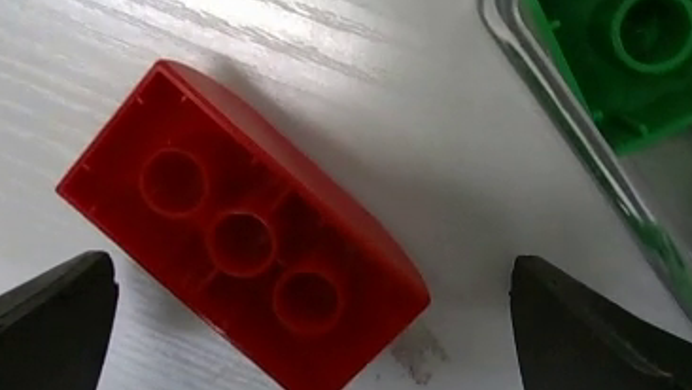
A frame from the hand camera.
Question: How far ahead of the fingertips, in the direction they point, is the green brick at <655, 21>?
Answer: about 0.012m

Question: Which side would I find the green brick at <655, 21> on relative to my fingers, left or right?
Answer: right

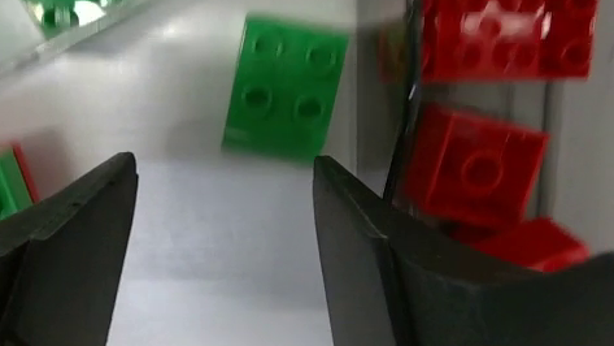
Question: How far ahead of the fingertips, in the direction they point, is the green brick at <290, 63>?
Answer: about 0.026m

Question: Which side would I find the green brick at <290, 63> on relative to my fingers, left or right?
Answer: right

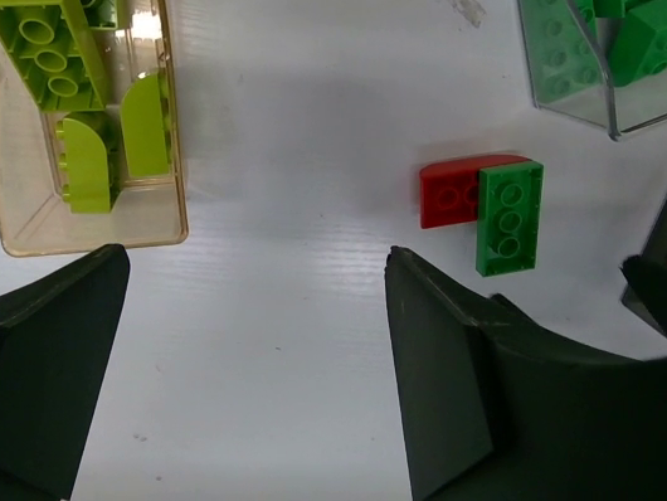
Question: How far ahead of the fingertips, in the direction they point, is the small pale scrap?
Answer: about 0.164m

Question: Which side would I find the green brick at <510, 199> on relative to my fingers, left or right?
Answer: right

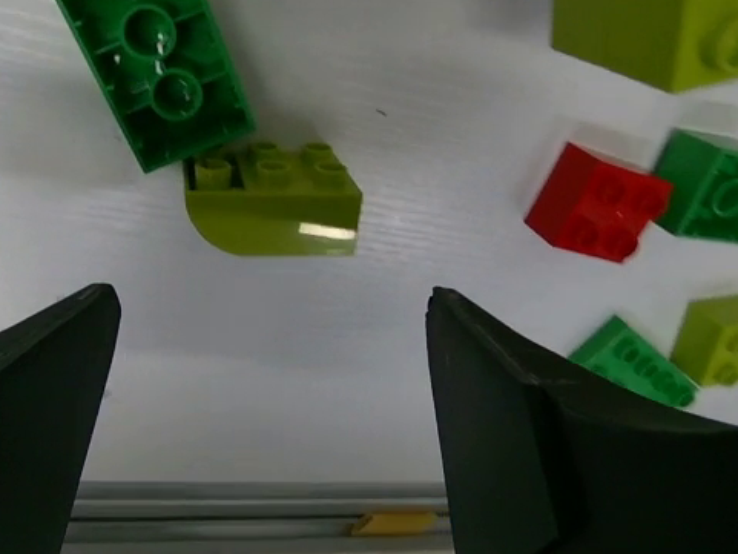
Question: How far ahead of the fingertips, in the direction they point, is the dark green brick at <616, 352>?
Answer: about 0.037m

Question: Which side would I find the dark green brick at <616, 352> on relative to my fingers, left or right?
Answer: right

